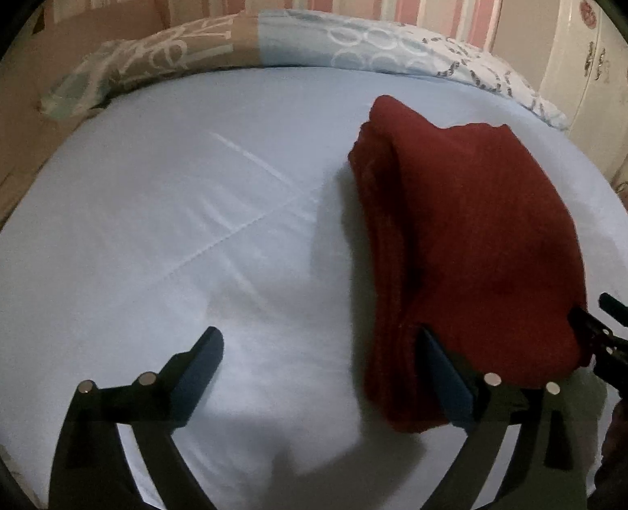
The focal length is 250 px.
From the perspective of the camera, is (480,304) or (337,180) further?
(337,180)

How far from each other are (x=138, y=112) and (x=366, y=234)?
55.0 centimetres

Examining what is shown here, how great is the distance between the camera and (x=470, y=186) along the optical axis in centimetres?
13.2

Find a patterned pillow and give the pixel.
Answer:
(243, 41)

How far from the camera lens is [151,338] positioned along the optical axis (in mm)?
134

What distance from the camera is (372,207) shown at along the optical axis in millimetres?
177

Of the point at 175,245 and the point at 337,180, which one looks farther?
the point at 337,180

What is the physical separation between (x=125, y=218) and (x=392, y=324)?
0.825 ft

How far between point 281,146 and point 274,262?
15.9 cm

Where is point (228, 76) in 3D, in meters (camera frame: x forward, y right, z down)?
(0.491, -0.217, -0.452)

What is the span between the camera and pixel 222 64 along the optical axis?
0.522 metres

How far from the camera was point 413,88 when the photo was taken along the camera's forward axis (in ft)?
1.535

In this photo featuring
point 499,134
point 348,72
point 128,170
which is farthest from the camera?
point 348,72

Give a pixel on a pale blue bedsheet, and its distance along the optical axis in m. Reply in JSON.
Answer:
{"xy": [195, 216], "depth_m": 0.198}

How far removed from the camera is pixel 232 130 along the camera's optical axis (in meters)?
0.293

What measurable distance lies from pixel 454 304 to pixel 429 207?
0.191 feet

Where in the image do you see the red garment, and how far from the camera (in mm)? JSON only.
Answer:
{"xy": [471, 233], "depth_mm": 122}

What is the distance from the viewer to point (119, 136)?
0.318 metres

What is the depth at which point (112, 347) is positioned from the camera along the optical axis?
125 mm

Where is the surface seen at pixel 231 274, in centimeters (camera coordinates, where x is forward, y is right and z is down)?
(16.7, -5.7, 1.3)
